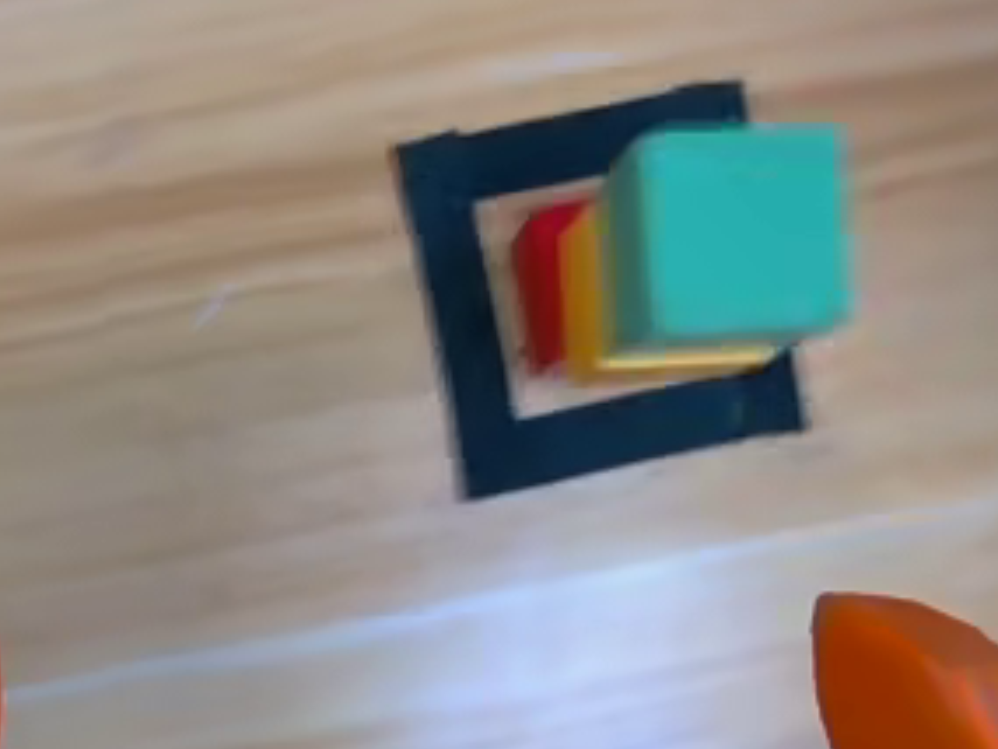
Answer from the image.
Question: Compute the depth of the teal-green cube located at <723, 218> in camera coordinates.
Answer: Roughly 10.7 inches from the viewpoint.

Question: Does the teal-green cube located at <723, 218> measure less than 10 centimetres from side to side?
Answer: Yep.

